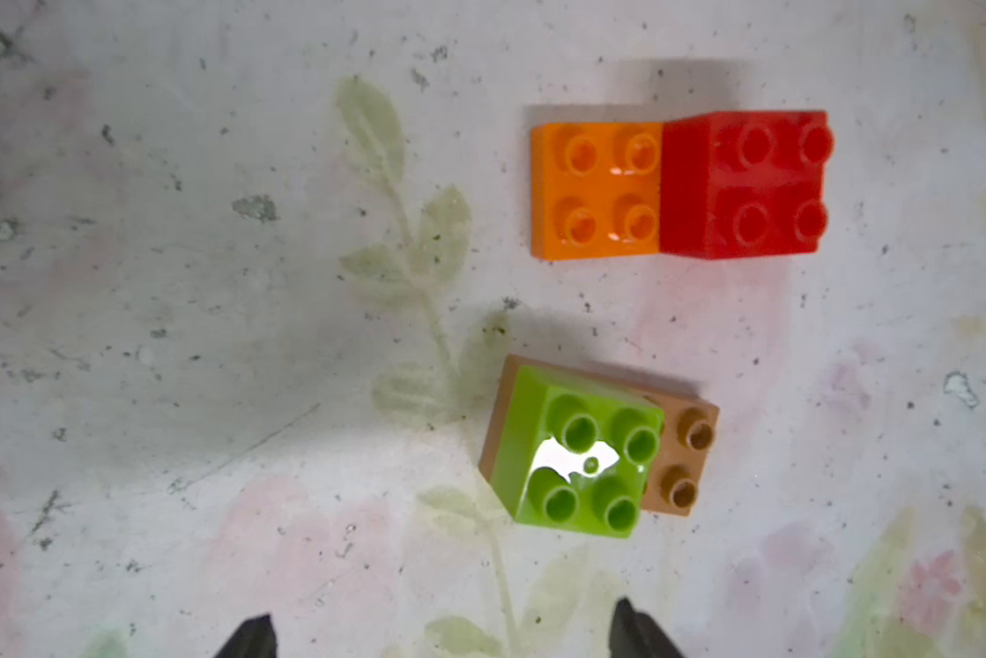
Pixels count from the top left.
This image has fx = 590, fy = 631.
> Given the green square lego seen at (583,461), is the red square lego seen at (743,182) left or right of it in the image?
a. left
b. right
b
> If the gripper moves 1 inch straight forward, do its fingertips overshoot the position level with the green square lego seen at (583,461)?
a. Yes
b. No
b
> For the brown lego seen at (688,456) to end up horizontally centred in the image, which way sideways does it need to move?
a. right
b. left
b
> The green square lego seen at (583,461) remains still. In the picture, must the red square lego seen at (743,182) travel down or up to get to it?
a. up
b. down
b
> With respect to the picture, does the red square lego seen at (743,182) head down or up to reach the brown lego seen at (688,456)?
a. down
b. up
a
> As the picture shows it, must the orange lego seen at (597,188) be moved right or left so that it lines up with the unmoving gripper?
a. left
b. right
a
